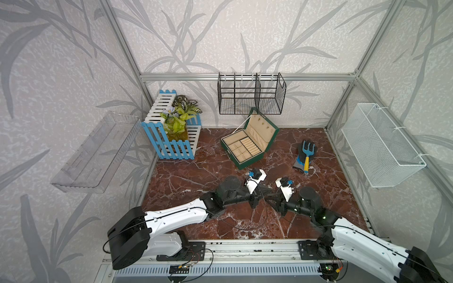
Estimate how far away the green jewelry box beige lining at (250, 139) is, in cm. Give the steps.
Opposite edges: (230, 158), (269, 120)
Real span ≈ 31.4 cm
Span in the image = √((269 - 230)² + (158 - 120)²) = 54 px
Focal length ≈ 170 px
Depth = focal length · real span / span in the image = 170 · 31.4 / 54 = 98.9 cm
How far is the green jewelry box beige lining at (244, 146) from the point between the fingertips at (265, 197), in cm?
36.2
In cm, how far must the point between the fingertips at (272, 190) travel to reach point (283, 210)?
9.1
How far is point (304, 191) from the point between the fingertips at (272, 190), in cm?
12.2
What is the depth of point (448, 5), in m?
0.567
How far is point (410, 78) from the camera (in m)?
0.687
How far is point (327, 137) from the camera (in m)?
1.205
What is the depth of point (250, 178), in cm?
61.6
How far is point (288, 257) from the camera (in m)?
0.744
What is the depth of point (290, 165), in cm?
103.3
